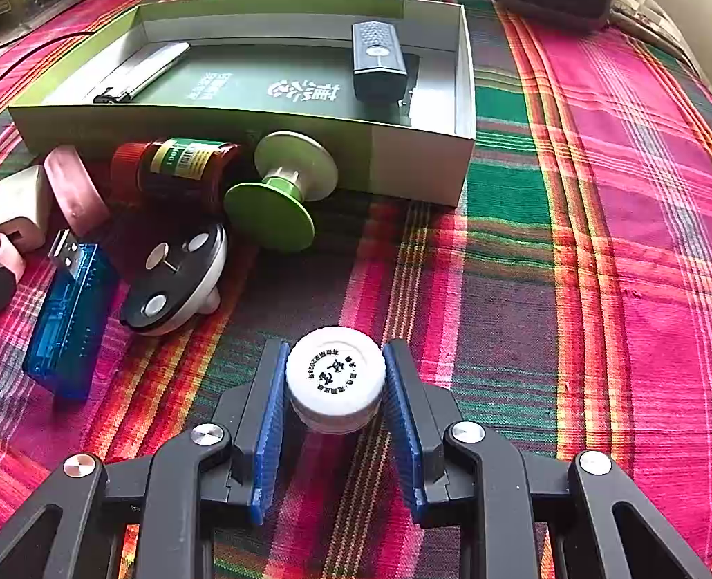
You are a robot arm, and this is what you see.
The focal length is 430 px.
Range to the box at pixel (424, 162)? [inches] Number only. 6.0
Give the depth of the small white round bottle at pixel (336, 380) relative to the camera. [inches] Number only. 4.3
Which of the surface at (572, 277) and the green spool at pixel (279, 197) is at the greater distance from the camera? surface at (572, 277)
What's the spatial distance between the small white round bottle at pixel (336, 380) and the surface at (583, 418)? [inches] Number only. 3.2
